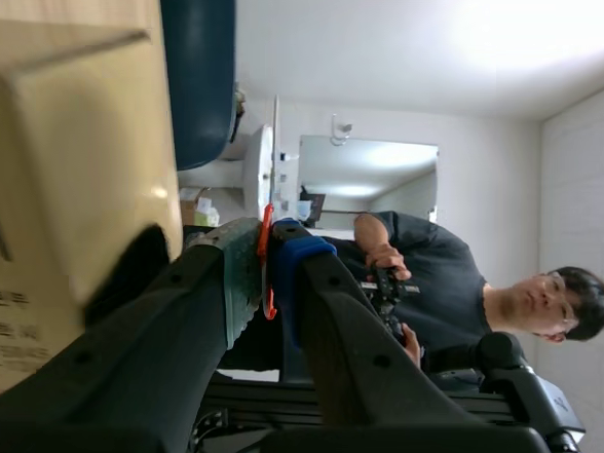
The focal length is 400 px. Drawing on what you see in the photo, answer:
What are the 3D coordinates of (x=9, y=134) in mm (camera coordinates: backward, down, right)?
(-111, -26, -81)

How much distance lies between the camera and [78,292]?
142 millimetres

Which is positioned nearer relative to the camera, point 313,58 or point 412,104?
point 313,58

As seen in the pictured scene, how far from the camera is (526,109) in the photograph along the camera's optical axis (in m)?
2.60

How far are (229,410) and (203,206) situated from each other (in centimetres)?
167.9

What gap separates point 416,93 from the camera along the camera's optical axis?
2521 mm

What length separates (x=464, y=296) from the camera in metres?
1.09

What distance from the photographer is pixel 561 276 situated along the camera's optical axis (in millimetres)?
1014

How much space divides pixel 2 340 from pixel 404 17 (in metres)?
2.00

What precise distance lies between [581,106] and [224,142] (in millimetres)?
2578

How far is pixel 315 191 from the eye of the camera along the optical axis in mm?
3082

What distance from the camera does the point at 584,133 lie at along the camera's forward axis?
7.683ft

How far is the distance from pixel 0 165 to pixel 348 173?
294.8cm

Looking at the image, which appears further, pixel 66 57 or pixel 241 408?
pixel 241 408

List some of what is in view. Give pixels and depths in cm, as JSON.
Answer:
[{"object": "person", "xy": [433, 278], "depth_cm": 109.5}, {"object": "thin paddle", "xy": [269, 242], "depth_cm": 11.6}]

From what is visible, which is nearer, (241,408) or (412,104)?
(241,408)

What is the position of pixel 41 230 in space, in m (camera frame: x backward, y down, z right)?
(-0.127, 0.001, -0.083)

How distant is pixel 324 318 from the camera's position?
0.08 meters
